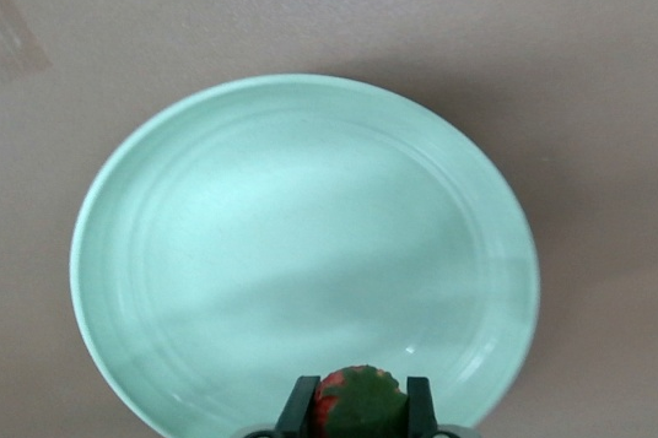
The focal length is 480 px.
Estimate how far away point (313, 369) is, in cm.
23.6
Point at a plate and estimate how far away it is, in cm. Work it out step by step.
Pixel: (291, 226)
Edge pixels: (71, 285), (529, 232)
Span in the image = √((529 − 71)² + (285 − 232)²) = 461 px
True span ≈ 18.8 cm
Distance from the camera = focal length × true span ÷ span in the image = 480 × 18.8 ÷ 461 = 19.6 cm
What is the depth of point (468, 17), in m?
0.190
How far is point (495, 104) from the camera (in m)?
0.203
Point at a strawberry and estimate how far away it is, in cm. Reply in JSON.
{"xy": [359, 416], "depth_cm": 13.5}
